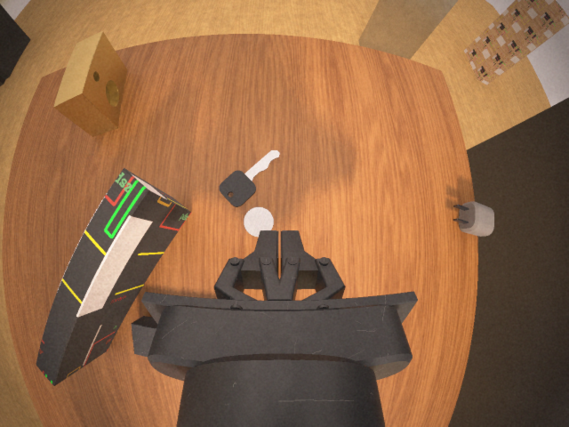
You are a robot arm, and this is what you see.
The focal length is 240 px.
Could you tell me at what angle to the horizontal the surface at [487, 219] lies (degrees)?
1 degree
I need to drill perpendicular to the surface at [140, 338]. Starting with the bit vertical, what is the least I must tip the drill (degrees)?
0 degrees
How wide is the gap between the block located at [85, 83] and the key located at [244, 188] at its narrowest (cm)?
11.4 cm
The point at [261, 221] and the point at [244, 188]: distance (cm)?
2.7 cm
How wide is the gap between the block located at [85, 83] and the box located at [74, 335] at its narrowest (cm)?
9.0 cm
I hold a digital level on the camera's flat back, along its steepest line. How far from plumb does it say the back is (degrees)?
80 degrees
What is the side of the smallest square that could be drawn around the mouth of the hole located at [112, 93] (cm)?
2.5 cm
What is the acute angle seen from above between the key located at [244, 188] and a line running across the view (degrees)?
45 degrees
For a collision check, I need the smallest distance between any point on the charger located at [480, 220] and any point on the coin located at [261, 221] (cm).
15.8 cm
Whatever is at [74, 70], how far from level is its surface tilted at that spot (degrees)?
0 degrees
